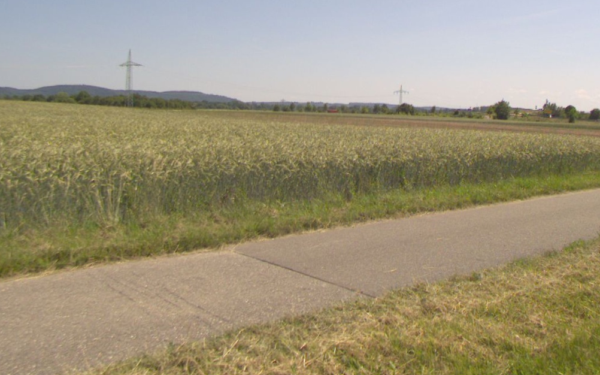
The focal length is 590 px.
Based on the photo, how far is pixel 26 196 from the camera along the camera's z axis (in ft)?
27.4

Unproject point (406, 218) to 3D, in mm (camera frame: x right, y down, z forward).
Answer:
(1762, 485, 9810)

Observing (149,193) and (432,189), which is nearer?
(149,193)

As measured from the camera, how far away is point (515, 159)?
1558 cm

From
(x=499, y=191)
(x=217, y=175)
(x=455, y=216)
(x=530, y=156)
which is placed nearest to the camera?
(x=455, y=216)

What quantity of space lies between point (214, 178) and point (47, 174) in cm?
262

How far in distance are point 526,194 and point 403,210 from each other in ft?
12.5

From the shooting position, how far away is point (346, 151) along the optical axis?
13.5 metres

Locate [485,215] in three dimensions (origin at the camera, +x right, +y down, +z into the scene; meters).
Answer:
(3.20, 0.46, 10.15)

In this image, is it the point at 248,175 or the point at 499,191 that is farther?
the point at 499,191

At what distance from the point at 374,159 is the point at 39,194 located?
651 cm

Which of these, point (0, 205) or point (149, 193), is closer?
point (0, 205)

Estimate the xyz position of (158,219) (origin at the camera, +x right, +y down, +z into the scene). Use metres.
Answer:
(-1.94, 0.41, 8.40)

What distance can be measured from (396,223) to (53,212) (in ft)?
16.2

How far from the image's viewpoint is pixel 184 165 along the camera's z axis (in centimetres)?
1049

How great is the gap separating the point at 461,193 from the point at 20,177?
7.77 meters

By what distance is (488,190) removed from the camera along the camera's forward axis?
12.0 metres

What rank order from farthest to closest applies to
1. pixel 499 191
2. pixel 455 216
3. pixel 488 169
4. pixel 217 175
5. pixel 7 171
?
pixel 488 169, pixel 499 191, pixel 217 175, pixel 455 216, pixel 7 171

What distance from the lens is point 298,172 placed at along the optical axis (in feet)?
36.4

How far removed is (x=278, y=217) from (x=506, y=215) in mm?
4011

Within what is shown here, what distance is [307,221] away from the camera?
29.0 ft

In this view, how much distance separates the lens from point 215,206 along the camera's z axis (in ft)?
31.9

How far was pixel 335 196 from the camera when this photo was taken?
1060cm
